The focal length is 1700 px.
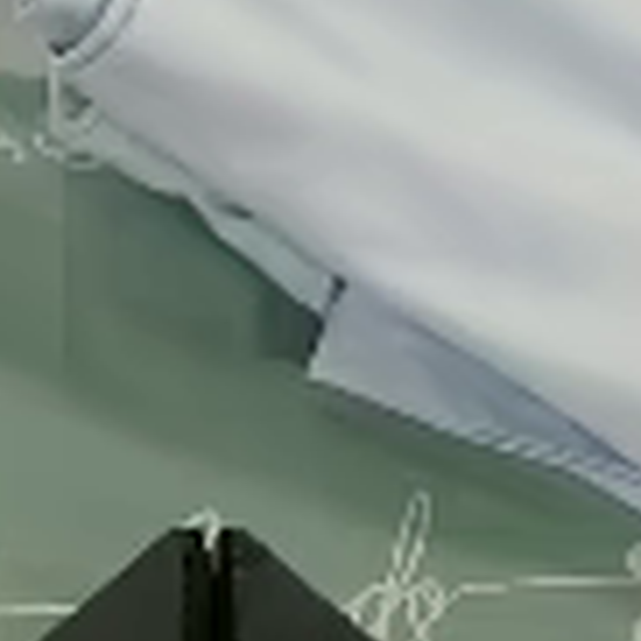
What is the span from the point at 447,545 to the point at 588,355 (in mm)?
64

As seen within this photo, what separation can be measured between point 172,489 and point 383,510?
0.205 ft

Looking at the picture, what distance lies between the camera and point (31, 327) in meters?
0.410

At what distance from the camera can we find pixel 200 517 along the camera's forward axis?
1.397ft

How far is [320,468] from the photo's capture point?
44.6cm

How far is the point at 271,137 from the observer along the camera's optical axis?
1.385 feet

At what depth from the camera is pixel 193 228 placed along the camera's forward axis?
43.7 centimetres

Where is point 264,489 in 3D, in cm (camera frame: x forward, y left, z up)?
(43.7, 1.5, -4.4)

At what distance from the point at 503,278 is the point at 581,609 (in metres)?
0.104

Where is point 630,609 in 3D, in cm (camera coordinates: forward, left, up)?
(49.3, -8.9, -8.4)

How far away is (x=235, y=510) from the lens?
1.418 ft

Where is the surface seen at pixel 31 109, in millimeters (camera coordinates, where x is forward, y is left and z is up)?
(417, 72, 52)

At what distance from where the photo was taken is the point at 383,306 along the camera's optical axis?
461mm

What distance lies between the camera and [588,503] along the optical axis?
1.608 feet

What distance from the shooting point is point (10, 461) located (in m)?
0.403

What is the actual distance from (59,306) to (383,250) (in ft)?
0.273

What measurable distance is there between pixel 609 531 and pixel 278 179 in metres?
0.151

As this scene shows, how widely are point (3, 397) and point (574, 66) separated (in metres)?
0.187
